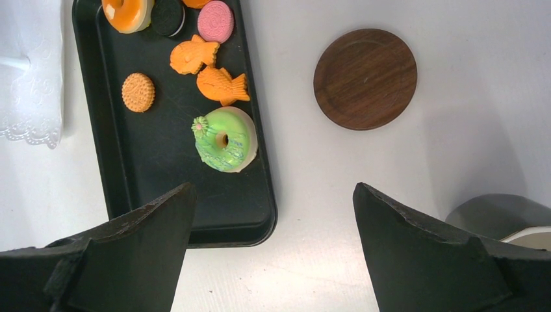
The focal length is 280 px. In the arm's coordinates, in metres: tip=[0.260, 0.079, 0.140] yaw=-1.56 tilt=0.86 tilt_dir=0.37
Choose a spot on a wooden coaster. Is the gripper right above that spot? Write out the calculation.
Wooden coaster: pixel (366, 78)
Spot straight below the gripper: (327, 159)
Gap right in the picture ≈ 0.035 m
Gap up in the picture ≈ 0.074 m
Picture right, in the arm's axes = (cos(yaw), sin(yaw)) = (cos(-1.56), sin(-1.56)) = (0.011, -1.000)
Picture up, in the arm's axes = (-sin(yaw), cos(yaw)) = (1.000, 0.011)
Move = gap right × picture right + gap up × picture up = 0.035 × (0.011, -1.000) + 0.074 × (1.000, 0.011) = (0.074, -0.034) m
Goal = tip + move = (0.260, 0.079) + (0.074, -0.034) = (0.334, 0.045) m
Distance to move = √(0.074² + (-0.034)²) = 0.081 m
Lined up (within 0.02 m)? 0.081 ≥ 0.02, so no
